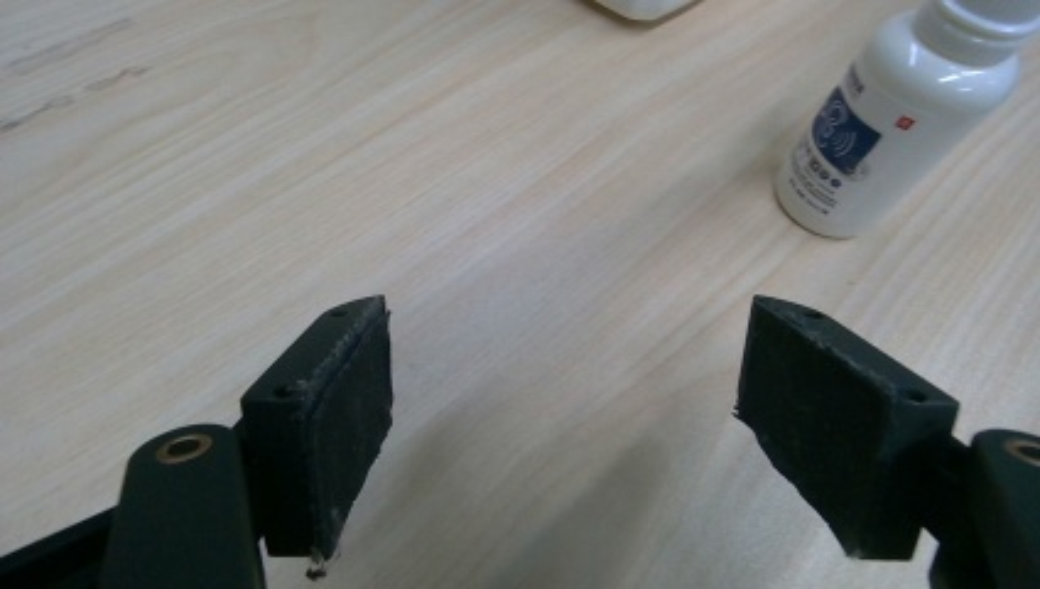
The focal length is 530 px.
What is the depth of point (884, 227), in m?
0.158
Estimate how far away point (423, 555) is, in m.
0.111
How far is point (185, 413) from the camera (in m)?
0.123
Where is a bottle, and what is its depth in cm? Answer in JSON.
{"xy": [933, 72], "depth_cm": 10.9}
